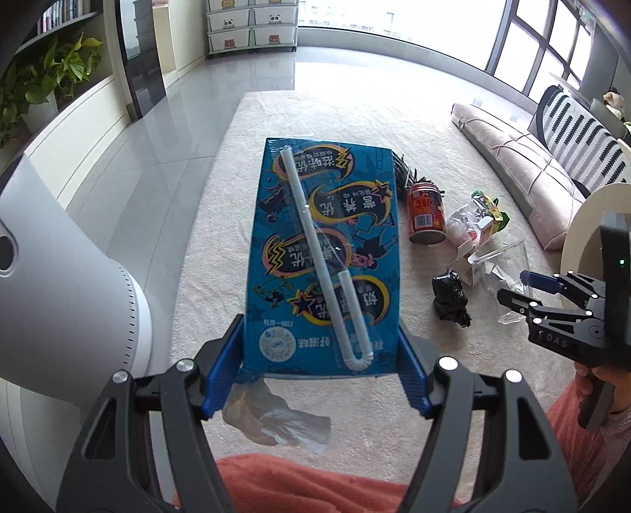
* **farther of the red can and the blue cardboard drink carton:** red can
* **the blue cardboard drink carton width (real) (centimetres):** 6.1
